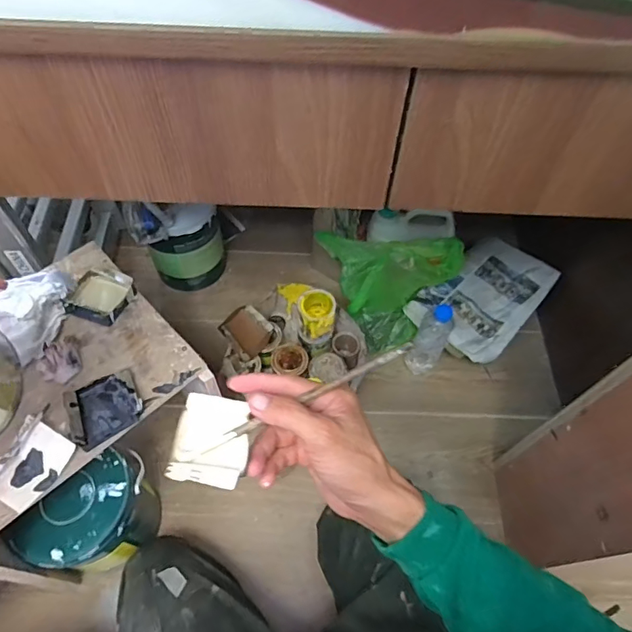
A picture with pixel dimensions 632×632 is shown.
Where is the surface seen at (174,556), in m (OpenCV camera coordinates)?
(-0.212, 0.359, 0.710)

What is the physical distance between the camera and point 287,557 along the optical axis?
2.704 feet

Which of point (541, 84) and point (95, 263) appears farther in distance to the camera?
point (95, 263)

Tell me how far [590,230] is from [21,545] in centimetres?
101.8

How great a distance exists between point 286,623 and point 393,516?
56.6 cm

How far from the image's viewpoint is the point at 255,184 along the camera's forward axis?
441mm

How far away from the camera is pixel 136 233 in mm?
883

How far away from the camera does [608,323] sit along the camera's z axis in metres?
0.959

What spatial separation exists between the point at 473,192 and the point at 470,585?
330mm

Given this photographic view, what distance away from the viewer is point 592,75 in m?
0.347

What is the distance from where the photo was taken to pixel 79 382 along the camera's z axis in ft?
2.073

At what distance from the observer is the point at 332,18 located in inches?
12.19

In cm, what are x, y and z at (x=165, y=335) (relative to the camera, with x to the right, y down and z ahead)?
(-21.6, 2.8, 68.0)

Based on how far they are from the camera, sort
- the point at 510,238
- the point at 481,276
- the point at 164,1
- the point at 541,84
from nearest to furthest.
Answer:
the point at 164,1 < the point at 541,84 < the point at 481,276 < the point at 510,238

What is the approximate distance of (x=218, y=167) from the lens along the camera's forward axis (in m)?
0.426

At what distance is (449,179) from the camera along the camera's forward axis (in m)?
0.436

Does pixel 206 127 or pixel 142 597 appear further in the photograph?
pixel 142 597

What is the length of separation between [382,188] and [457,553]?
310 mm

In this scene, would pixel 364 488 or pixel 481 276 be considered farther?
pixel 481 276

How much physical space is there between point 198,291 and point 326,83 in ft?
2.748

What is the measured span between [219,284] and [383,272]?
0.412m

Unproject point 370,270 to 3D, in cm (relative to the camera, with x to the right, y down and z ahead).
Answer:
(10.6, -8.7, 91.5)

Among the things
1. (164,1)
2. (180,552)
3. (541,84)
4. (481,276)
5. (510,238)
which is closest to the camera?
(164,1)
